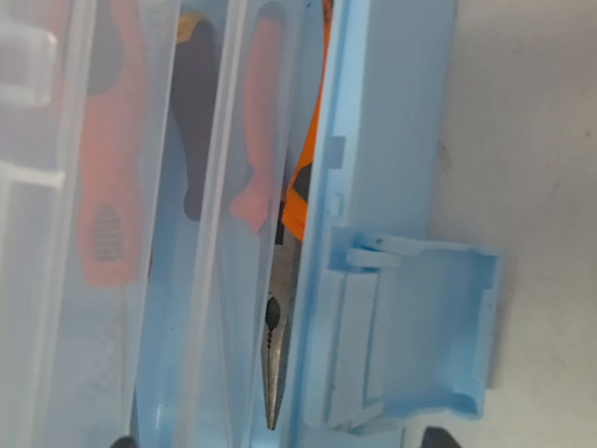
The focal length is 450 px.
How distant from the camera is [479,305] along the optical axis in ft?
0.487

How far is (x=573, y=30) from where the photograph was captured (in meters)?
0.146

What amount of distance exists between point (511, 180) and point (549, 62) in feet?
0.115

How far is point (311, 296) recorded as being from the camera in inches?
4.01

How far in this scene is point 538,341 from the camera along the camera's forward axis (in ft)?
0.477

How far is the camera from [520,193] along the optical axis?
0.150 meters

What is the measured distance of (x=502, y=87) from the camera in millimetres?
155

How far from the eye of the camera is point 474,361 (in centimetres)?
14.8

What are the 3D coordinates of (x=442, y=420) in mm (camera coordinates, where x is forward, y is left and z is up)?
(157, -44, -58)

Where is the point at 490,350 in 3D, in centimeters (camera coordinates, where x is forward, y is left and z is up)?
(14.9, -5.6, -3.5)

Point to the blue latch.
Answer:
[411,328]

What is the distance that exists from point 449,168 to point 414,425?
81 millimetres

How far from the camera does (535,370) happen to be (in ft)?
0.477
